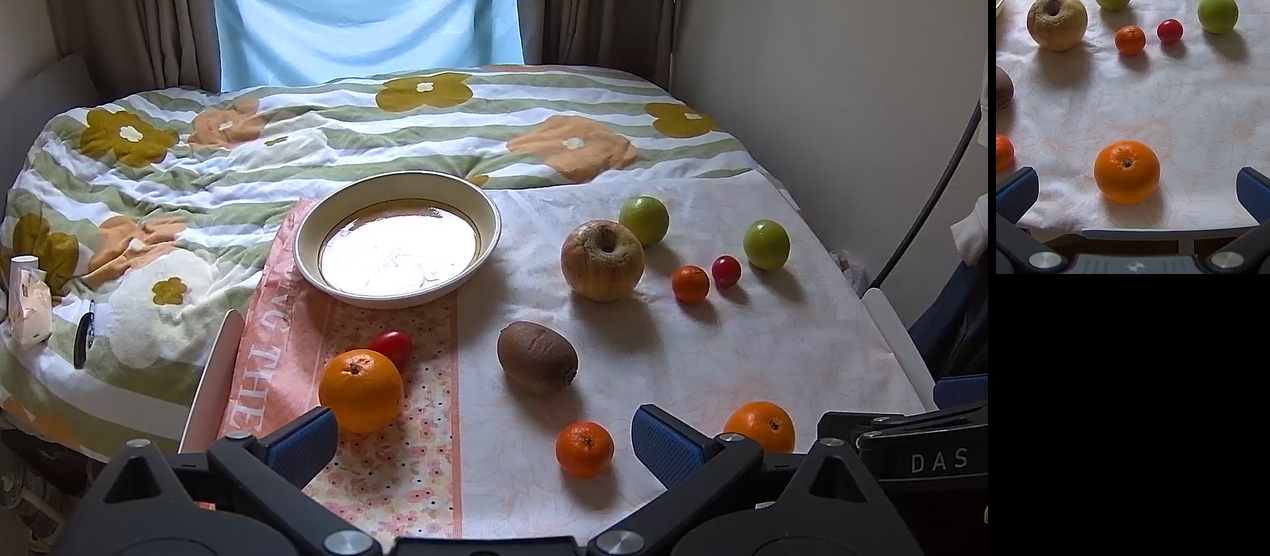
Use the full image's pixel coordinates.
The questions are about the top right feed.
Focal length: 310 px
[INFO] distance camera to the large orange at pixel x=1127, y=171: 25 centimeters.
[INFO] the large orange at pixel x=1127, y=171 width across: 6 centimeters.
